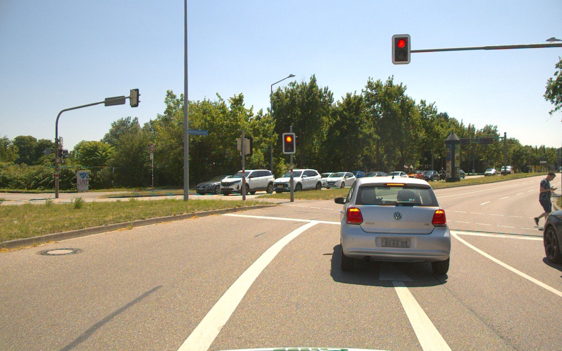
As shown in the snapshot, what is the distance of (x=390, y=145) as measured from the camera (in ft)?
230

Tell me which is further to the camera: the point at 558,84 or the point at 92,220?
the point at 558,84

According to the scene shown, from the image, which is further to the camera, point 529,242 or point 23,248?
point 529,242

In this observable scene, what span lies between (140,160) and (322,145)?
24.5 metres

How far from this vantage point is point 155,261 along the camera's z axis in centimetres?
811

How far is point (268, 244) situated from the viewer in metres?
10.1

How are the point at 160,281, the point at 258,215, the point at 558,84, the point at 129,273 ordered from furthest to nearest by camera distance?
the point at 558,84, the point at 258,215, the point at 129,273, the point at 160,281

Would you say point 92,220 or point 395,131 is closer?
point 92,220

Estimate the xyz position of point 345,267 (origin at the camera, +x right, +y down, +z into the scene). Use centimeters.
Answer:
(92, 139, 728)

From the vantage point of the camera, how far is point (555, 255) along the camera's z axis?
8.37m

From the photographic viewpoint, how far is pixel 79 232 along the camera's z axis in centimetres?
1082

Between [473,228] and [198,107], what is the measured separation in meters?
30.0

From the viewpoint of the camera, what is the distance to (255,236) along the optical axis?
11.4 metres

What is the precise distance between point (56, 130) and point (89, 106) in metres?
3.55

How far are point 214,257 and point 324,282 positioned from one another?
101 inches

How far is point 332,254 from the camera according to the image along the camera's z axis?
902 centimetres

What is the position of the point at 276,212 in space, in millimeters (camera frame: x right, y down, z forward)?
(-338, 1425, 17633)

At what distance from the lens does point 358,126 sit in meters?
56.9

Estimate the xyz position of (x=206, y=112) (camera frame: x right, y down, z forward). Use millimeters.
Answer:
(-7311, -5291, 43779)

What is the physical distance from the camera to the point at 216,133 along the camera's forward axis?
134 feet

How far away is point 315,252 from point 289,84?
40513 mm

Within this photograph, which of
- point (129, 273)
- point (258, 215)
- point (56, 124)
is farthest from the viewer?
point (56, 124)

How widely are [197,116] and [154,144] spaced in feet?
14.3
